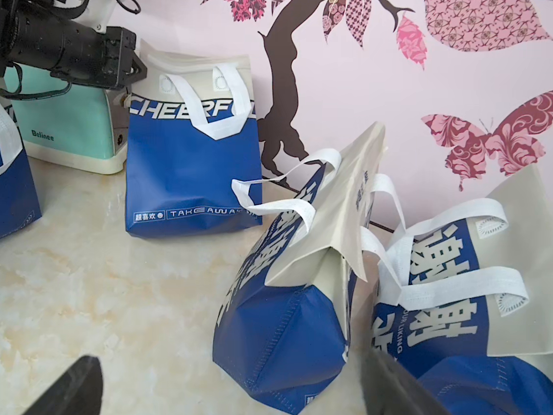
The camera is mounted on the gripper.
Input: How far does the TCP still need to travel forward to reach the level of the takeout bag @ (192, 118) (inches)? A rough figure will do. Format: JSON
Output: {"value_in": 16}
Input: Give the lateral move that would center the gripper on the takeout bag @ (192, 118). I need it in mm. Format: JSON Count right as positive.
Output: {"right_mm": -62}
